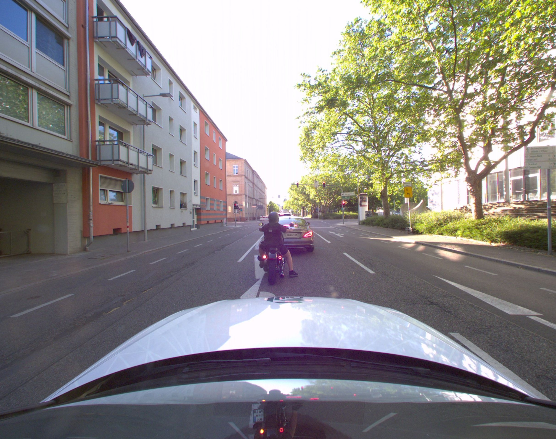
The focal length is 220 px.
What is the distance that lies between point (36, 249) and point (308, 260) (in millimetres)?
10995

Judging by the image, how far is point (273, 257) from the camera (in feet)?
15.4

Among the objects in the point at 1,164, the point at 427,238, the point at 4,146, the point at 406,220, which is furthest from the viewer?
the point at 406,220

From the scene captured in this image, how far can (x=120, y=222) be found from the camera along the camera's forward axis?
458 inches

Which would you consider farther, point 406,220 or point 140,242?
point 406,220

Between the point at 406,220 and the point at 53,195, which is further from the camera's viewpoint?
the point at 406,220

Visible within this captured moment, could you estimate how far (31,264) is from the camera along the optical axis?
7.48 meters

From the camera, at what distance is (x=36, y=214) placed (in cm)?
926

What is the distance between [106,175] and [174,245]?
15.3 feet

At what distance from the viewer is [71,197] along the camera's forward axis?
30.1 ft

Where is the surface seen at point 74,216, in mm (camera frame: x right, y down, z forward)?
(-8377, -129, 9293)

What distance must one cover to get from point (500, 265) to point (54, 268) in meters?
13.5

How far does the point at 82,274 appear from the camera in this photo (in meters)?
6.52

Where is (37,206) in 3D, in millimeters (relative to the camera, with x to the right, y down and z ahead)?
(-9859, -526, 9266)

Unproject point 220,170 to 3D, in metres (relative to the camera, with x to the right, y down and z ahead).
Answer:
(-7.54, -6.44, 29.27)

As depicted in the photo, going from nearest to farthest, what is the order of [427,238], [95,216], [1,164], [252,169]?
[1,164] → [95,216] → [427,238] → [252,169]

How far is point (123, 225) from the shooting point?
11732 mm

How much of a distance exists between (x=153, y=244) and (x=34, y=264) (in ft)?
16.5

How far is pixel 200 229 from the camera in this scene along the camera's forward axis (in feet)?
74.2

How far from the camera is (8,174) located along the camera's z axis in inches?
298

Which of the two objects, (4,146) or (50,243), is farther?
(50,243)

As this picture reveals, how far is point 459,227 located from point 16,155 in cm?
1828

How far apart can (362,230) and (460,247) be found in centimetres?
1062
